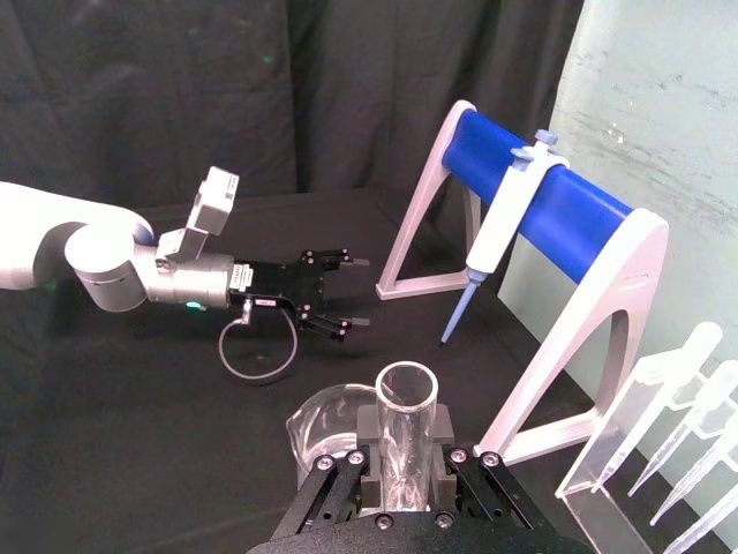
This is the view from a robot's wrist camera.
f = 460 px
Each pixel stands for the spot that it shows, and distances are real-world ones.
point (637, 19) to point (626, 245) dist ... 576 millimetres
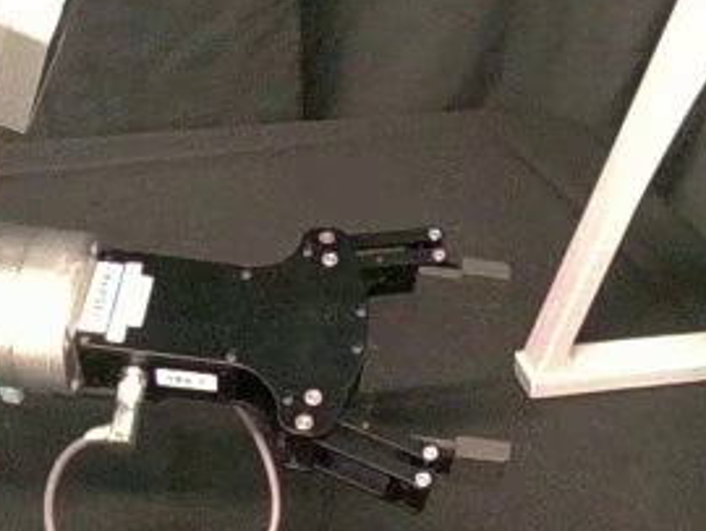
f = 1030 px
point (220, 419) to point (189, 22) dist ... 348 millimetres
